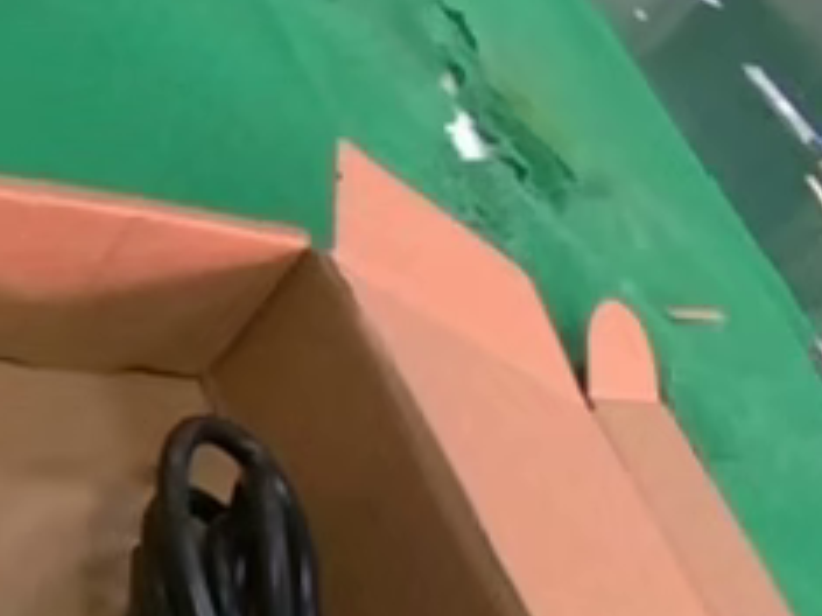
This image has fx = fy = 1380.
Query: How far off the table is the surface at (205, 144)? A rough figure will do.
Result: 0 in
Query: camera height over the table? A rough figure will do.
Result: 8 in
